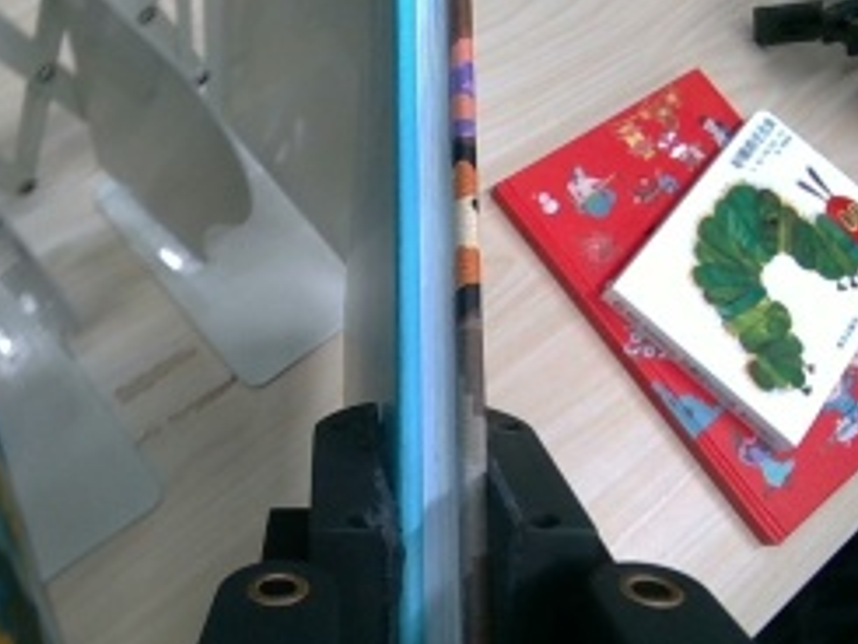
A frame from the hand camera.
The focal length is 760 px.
Query: How far is the red book located at (590, 197) from the white book located at (761, 281)?
Result: Around 4.2 inches
Query: What's the distance to the white book located at (761, 281) from the camera position?
Result: Around 16.6 inches
Query: Would a ruler show the white book located at (761, 281) as wider than 3 inches? Answer yes or no.
Result: Yes
